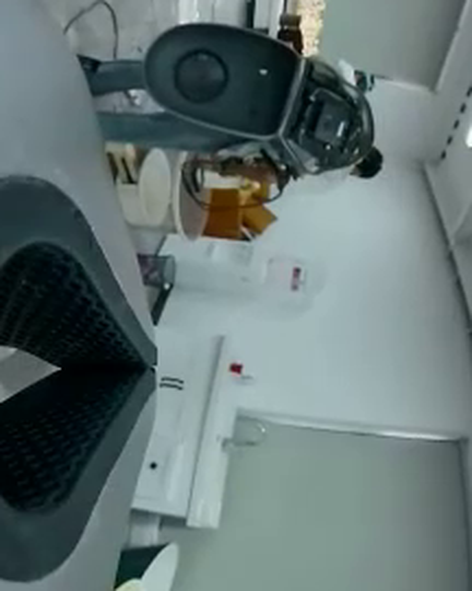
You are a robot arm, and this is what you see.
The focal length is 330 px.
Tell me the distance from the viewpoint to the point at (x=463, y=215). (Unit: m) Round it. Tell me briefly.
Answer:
Around 2.8 m.
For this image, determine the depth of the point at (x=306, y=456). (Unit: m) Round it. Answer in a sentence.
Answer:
The point at (x=306, y=456) sits about 1.9 m away.
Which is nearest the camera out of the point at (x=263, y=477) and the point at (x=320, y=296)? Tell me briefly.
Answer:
The point at (x=263, y=477), it seems.
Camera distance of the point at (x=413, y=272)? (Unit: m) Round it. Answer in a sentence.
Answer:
I'd estimate 2.9 m.
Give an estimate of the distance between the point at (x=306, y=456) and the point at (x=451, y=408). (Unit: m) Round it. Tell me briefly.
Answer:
approx 1.2 m
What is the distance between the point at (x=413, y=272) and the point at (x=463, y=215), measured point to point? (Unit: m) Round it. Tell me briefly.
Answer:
Close to 0.8 m.
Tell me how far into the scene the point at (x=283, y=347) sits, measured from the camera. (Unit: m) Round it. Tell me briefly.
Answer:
Estimated at 2.4 m.
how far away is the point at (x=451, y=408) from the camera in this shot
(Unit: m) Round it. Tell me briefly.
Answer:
2.0 m.
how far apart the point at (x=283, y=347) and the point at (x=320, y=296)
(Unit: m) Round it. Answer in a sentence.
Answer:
It comes to 0.6 m.
